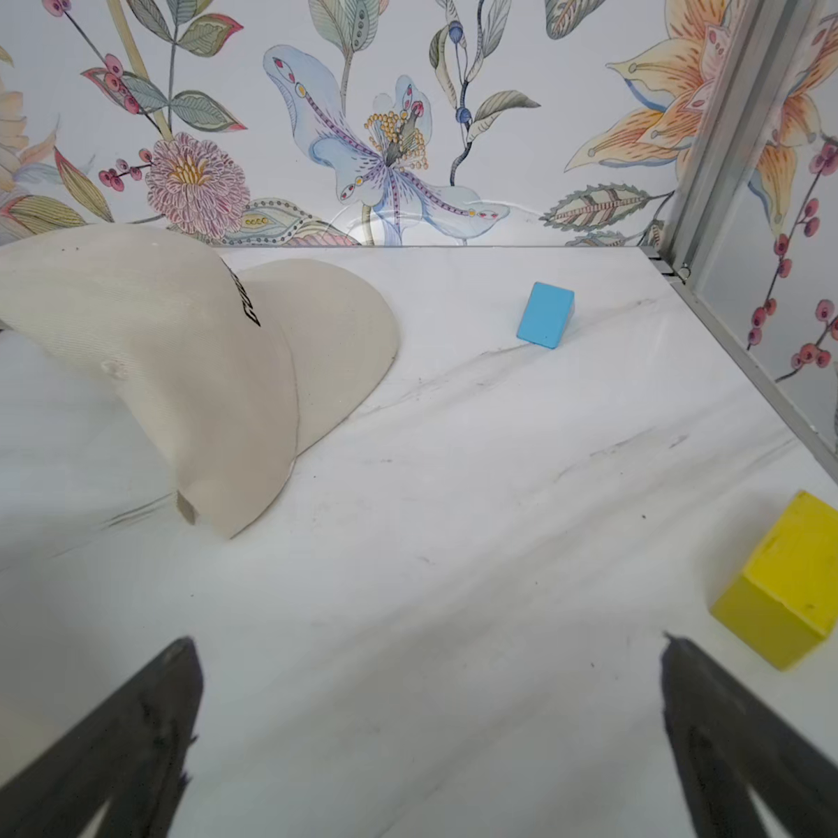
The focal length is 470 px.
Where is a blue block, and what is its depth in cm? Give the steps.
Position in the image: (549, 301)
Opposite edges: (536, 344), (556, 287)
Size in pixels = √((556 − 536)² + (344 − 287)²) = 60 px
Real size ≈ 4.0 cm
Distance from the camera = focal length × real size / size in pixels = 470 × 4.0 / 60 = 31.3 cm
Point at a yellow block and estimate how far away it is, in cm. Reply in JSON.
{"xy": [782, 603], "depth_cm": 16.8}
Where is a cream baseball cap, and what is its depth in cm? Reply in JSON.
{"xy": [242, 362], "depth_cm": 21.3}
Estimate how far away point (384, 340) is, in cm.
31.8
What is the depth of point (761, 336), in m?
0.402
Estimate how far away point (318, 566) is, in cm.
20.3
